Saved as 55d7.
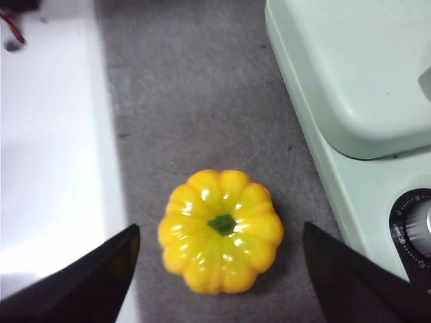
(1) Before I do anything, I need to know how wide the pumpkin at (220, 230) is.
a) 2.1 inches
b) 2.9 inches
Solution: b
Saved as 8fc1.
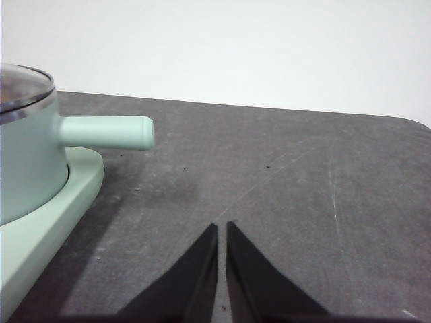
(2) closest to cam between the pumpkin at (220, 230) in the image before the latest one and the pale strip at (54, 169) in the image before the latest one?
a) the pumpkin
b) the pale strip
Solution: a
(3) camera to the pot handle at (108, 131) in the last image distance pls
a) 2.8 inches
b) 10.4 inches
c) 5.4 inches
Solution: b
